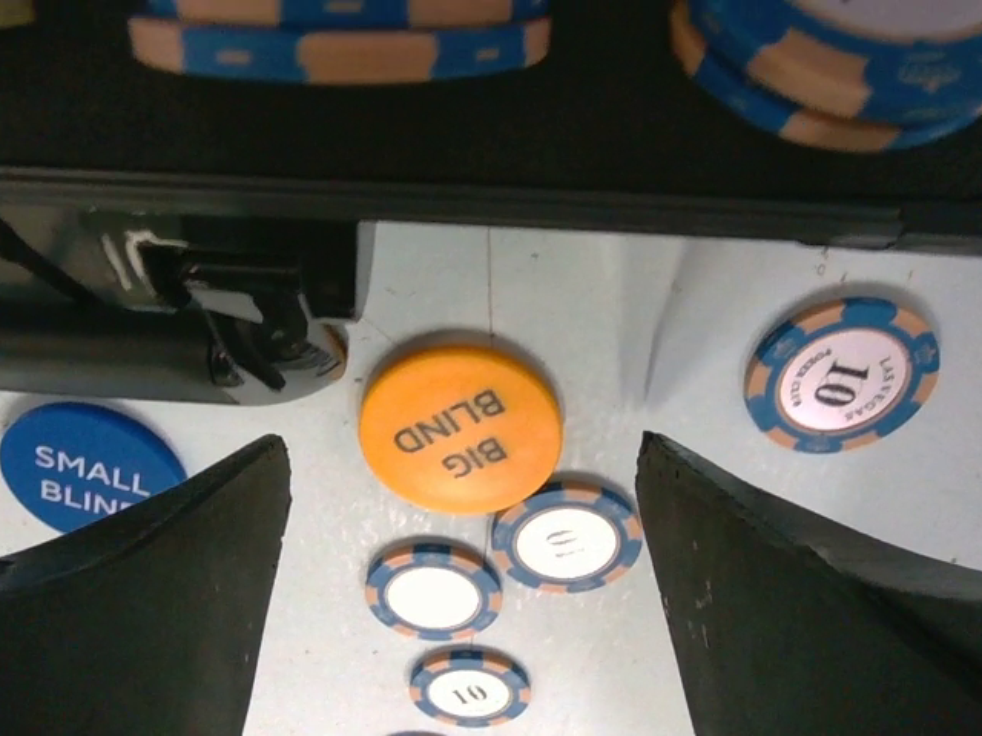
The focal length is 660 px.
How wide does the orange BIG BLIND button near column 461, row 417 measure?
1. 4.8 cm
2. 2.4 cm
1
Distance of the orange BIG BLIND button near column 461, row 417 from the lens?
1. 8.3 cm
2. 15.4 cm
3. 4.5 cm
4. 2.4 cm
2
